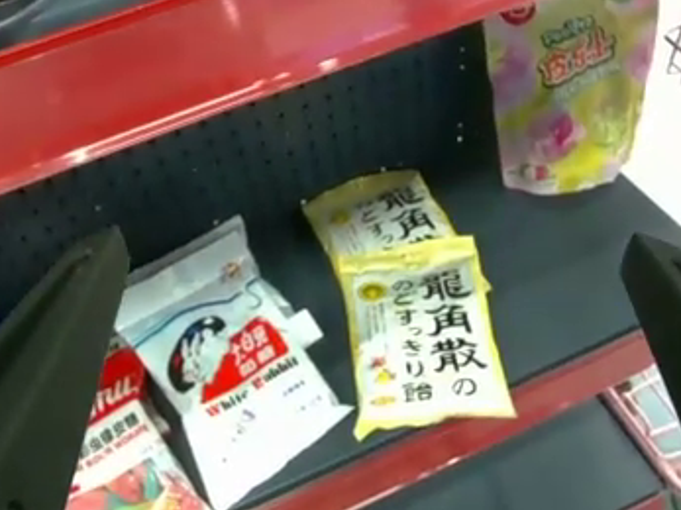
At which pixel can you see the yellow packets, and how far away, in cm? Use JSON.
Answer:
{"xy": [420, 318], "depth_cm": 58.0}

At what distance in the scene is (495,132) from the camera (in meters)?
0.689

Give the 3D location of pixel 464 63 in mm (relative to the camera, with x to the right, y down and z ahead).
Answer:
(124, -192, 667)

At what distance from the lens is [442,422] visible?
540 millimetres

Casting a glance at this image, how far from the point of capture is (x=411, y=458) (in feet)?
1.793

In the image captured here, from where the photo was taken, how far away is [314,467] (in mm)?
526

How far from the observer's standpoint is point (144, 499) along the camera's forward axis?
511mm

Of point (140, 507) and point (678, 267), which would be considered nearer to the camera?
point (678, 267)

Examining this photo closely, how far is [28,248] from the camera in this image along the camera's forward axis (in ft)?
2.001

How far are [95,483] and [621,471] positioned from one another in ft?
2.258

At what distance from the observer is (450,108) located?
2.299 ft

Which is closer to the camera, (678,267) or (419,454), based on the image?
(678,267)

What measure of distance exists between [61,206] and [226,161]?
0.158 meters

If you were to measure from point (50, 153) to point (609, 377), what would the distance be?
0.531 meters

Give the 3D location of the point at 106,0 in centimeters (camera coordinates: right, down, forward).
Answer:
(-7.5, -8.1, 21.0)

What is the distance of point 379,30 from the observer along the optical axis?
23.5 cm

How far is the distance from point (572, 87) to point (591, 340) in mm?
241
